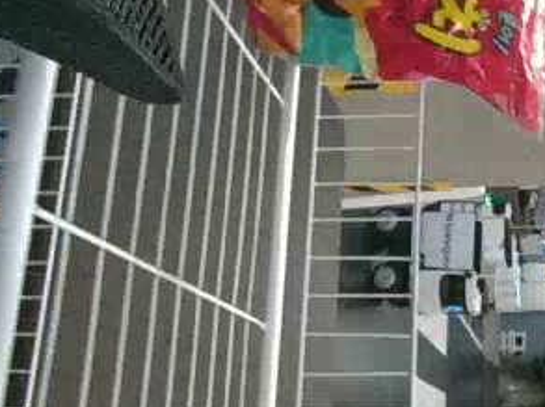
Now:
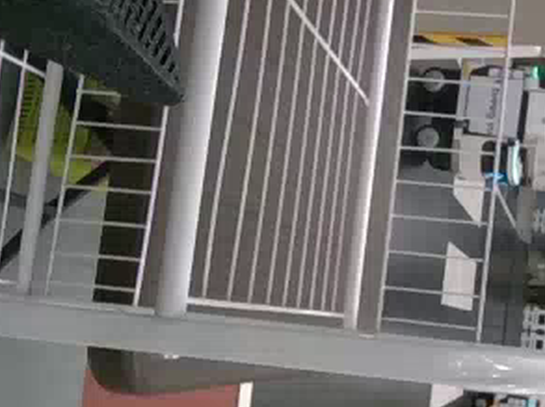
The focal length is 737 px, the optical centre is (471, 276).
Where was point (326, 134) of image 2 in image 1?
[204, 384]
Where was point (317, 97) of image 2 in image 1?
[187, 348]
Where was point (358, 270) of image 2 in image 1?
out of view
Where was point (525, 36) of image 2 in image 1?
[467, 177]
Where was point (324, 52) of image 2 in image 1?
[194, 295]
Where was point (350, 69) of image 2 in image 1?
[235, 299]
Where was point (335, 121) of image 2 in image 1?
[217, 364]
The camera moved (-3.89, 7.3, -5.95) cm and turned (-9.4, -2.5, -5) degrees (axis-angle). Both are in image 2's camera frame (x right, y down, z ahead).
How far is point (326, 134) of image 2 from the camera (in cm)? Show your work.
Match in image 1: (204, 384)
Lens distortion: small
Without the rotation = (204, 384) rotated by (9.4, 2.5, 5) degrees = (239, 240)
Disparity in y = 240 - 134 = 106 px
Pixels from centre = 240 - 276 = -36 px
Depth = (focal length * move down - pixels from centre * move ahead) / disparity = (737 * 7.3 - (-36) * (-5.95)) / 106 = (5380.1 - 214.2) / 106 = 5165.9 / 106 = 48.7 cm
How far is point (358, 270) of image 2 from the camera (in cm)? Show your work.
Match in image 1: out of view, so can't triangulate
Depth ≈ 54.4 cm
